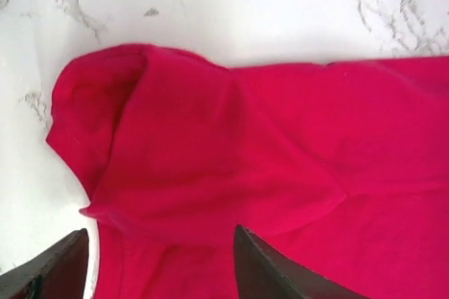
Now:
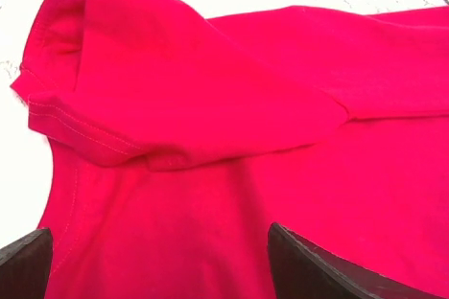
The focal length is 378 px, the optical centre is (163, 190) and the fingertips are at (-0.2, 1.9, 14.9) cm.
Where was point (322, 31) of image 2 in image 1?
[354, 94]
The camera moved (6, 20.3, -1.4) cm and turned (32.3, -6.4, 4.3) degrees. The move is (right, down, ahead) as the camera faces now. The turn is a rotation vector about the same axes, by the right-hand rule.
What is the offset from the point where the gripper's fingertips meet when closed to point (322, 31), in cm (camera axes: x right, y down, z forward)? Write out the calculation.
Match in image 1: (354, 94)
Lens distortion: small
Without the rotation = (354, 94) rotated by (-32.3, 6.4, -4.3) degrees = (413, 297)
Disparity in y = 297 - 31 = 266 px
Pixels from centre = 297 - 190 = 107 px
Depth = (focal length * move down - pixels from centre * move ahead) / disparity = (378 * 20.3 - 107 * (-1.4)) / 266 = (7673.4 - (-149.8)) / 266 = 7823.2 / 266 = 29.4 cm
Right of the camera ~ 12.5 cm
Down from the camera ~ -12.5 cm
From the fingertips = (right, down, depth) - fingertips = (12.5, -12.5, 29.4) - (-0.2, 1.9, 14.9) = (12.7, -14.4, 14.5) cm
Between the fingers? no
